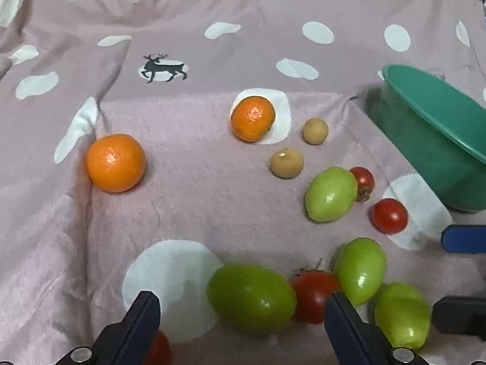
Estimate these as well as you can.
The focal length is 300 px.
Prompt: Which of the green fruit at pixel (251, 298) or the red fruit at pixel (387, 213) would a right-to-left scan of the image pass over second?
Response: the green fruit

Prompt: Suppose a toss meant for the green fruit at pixel (251, 298) hit the red fruit at pixel (387, 213) instead. Did it go wide to the left or right of the target, as seen by the camera?
Response: right

Prompt: If the gripper traveled in a straight line from the camera to each object, which trip would be shorter, the green fruit at pixel (251, 298) or the red fruit at pixel (387, 213)?
Response: the green fruit

